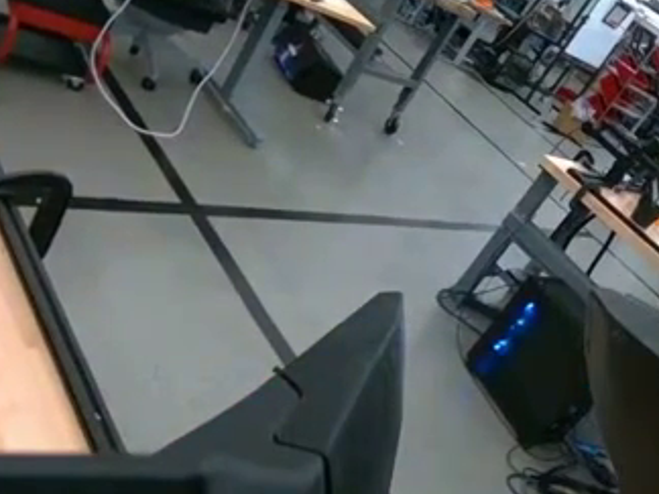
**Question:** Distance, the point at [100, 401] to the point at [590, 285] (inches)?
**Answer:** 87.0 inches

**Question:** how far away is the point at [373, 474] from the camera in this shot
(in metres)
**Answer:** 0.080 metres

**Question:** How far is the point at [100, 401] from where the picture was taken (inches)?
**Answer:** 26.4 inches

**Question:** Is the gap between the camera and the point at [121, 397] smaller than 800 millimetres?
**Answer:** nope

